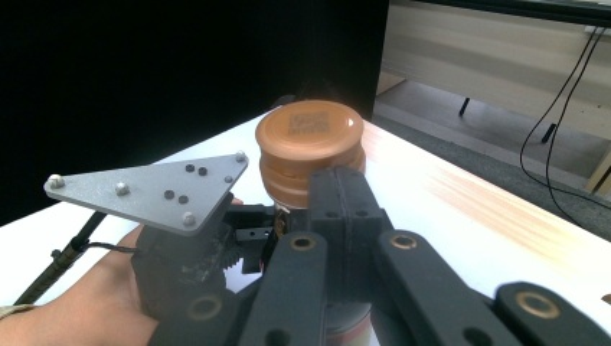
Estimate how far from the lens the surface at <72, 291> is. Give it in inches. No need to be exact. 7 in
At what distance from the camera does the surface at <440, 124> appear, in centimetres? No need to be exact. 165 cm
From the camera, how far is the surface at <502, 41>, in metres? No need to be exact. 1.18 m
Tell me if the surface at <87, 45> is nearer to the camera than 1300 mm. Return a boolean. True
